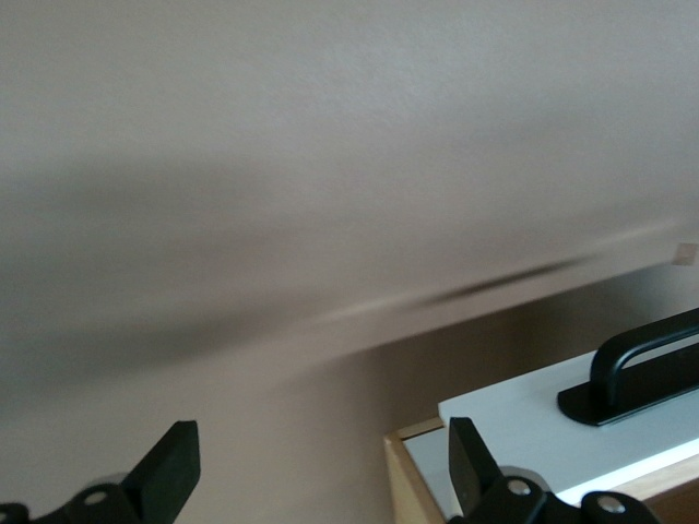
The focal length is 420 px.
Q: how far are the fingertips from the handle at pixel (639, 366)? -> 19.6 cm
